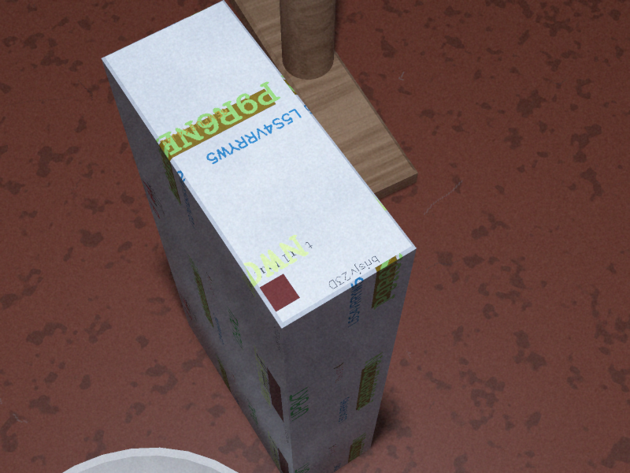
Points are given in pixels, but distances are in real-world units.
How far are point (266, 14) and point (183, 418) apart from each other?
0.206m

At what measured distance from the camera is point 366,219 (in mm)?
201

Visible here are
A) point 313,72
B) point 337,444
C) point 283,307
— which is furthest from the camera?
point 313,72

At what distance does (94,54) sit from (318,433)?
25.3 centimetres

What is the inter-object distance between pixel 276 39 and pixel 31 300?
0.171 metres

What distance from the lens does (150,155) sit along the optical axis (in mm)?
232

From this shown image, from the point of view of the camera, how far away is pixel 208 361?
1.233 feet

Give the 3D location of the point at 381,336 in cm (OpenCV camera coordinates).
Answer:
(1.8, 2.7, 23.9)

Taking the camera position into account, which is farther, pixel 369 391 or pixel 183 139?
pixel 369 391

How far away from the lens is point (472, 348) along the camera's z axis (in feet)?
1.243

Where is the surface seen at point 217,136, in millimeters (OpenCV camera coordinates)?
(-23, -24, 212)

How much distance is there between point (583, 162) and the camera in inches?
16.61

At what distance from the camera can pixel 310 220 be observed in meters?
0.201

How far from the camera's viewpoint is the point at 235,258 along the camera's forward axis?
0.197 metres

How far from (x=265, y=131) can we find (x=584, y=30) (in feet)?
0.985

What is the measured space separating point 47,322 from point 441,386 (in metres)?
0.170

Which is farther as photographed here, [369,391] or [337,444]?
[337,444]

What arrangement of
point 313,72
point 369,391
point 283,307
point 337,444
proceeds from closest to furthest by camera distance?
point 283,307 → point 369,391 → point 337,444 → point 313,72

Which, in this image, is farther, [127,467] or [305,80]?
[305,80]

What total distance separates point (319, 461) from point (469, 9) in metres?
0.259

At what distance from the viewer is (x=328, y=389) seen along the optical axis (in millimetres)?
250

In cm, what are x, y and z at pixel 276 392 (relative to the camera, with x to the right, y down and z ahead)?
(-1.1, 4.3, 24.8)

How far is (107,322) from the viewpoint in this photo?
0.384 m
